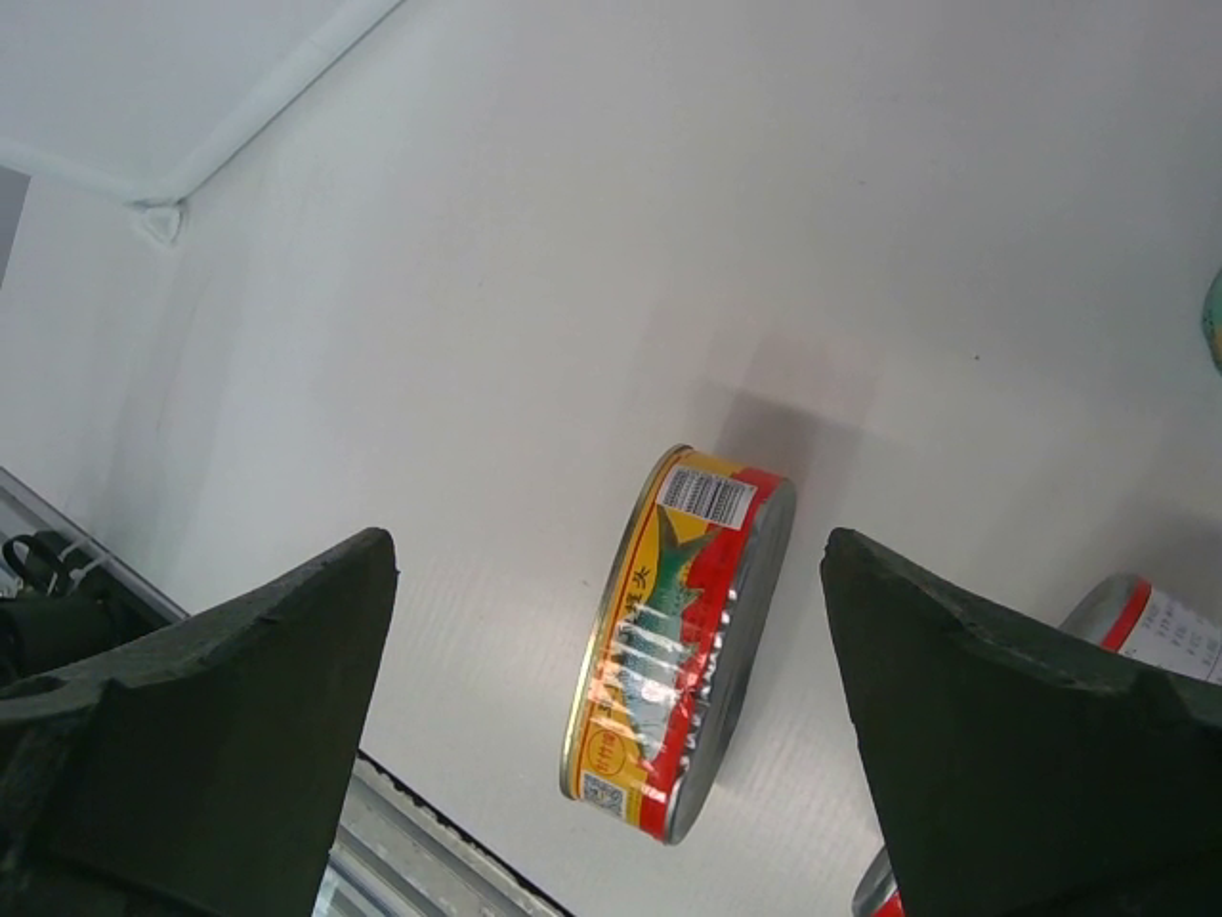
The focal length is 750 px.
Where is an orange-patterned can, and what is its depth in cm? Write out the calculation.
Position in the image: (676, 635)
Edge pixels: (620, 818), (730, 462)
Span in the image = sqrt((730 - 620)^2 + (818 - 462)^2) = 373 px
Physical span: about 13.3 cm
Depth = focal length * physical span / span in the image = 750 * 13.3 / 373 = 26.7 cm
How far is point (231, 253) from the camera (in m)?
0.451
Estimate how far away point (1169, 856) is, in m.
0.059
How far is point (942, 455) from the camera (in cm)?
28.1
